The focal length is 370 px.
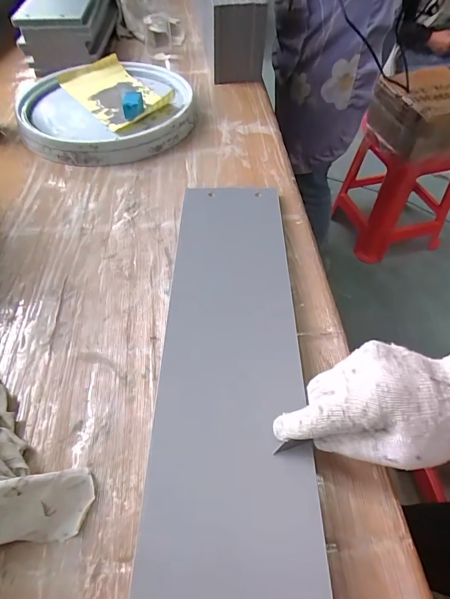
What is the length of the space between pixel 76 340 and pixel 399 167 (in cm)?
133.8

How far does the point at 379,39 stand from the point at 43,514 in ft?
3.51

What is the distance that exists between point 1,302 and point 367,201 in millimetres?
1809

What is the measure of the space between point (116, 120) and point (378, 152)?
111.3 centimetres

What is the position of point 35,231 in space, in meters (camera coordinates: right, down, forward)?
(-0.245, -0.088, 0.479)

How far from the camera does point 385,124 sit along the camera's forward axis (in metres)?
1.34

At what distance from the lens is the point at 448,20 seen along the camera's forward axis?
1893 mm

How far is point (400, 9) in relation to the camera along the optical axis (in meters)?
0.84

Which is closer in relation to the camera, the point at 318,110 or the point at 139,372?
the point at 139,372

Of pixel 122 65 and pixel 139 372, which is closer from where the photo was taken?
pixel 139 372

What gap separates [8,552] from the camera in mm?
272

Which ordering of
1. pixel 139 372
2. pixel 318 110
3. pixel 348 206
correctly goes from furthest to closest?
1. pixel 348 206
2. pixel 318 110
3. pixel 139 372

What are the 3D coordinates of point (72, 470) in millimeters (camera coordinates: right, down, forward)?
(-121, 135, 292)

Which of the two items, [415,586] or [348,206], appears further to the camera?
[348,206]

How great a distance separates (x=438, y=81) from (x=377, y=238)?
581mm

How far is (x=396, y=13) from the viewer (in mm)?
831

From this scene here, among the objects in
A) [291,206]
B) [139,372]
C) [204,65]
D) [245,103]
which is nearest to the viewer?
[139,372]

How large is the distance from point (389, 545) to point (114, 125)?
65.5 cm

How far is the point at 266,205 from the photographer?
52.0 centimetres

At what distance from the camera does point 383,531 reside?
10.83 inches

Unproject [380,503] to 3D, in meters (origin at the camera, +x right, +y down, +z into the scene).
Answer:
(0.120, 0.157, 0.285)

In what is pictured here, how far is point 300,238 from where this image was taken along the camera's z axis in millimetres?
472

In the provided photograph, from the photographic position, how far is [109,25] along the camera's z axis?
41.41 inches
